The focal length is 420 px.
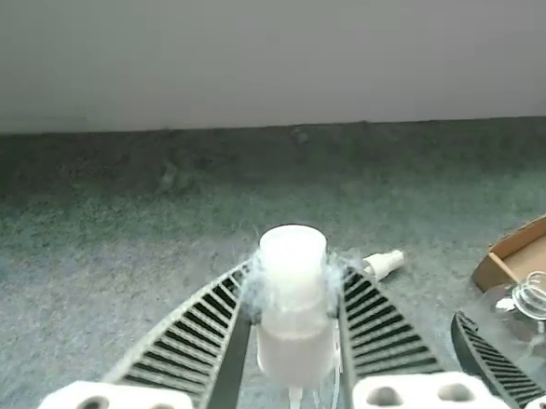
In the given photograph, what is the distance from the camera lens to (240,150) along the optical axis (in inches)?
18.91

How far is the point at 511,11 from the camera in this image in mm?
435

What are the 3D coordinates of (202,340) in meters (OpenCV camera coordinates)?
(-0.017, 0.033, 0.101)

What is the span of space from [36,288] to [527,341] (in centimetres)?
36.3

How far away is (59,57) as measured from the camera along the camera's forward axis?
0.412m

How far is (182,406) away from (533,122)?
1.989ft

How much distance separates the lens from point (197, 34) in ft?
1.358

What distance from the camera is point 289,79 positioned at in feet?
1.531

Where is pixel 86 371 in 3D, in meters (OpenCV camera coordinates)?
(-0.141, 0.126, 0.320)

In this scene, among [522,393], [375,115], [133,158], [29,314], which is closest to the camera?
[522,393]

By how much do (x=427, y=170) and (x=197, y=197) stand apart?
25.9cm

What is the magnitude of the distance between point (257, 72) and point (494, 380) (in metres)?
0.363

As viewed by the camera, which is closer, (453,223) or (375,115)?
(453,223)

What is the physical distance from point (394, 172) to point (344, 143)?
0.069 m

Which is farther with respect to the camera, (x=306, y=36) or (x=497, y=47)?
(x=497, y=47)

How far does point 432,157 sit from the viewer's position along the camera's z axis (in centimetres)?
49.1

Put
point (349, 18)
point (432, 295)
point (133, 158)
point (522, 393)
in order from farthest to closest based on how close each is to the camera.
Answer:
1. point (133, 158)
2. point (349, 18)
3. point (432, 295)
4. point (522, 393)

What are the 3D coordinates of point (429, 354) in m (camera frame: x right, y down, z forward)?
(0.033, 0.032, 0.088)

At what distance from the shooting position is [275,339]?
11.9 centimetres

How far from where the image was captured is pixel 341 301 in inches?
4.41

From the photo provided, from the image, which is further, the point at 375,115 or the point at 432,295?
the point at 375,115

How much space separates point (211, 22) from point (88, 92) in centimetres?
15.1

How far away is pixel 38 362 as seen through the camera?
0.322m
